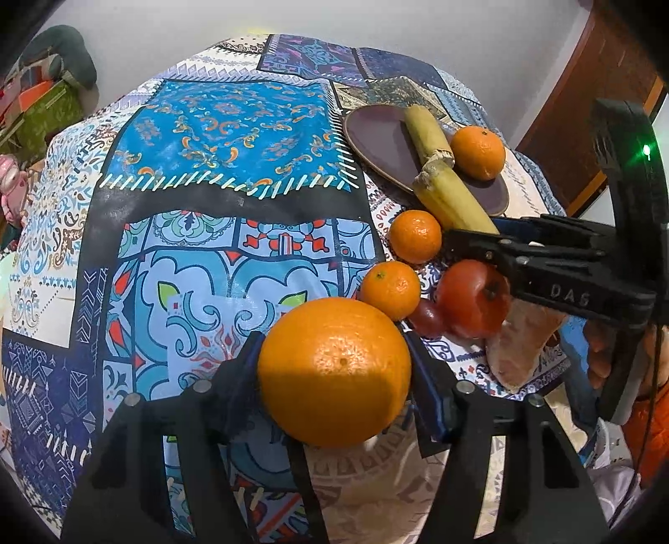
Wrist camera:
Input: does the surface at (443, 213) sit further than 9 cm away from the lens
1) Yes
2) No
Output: 1
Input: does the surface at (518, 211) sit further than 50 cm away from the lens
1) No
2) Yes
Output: 1
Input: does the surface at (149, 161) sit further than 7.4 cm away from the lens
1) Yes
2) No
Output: 1
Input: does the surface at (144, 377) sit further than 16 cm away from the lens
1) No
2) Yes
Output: 1
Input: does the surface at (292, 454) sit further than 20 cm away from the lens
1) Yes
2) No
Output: 2
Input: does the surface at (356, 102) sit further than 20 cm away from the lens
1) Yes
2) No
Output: 1
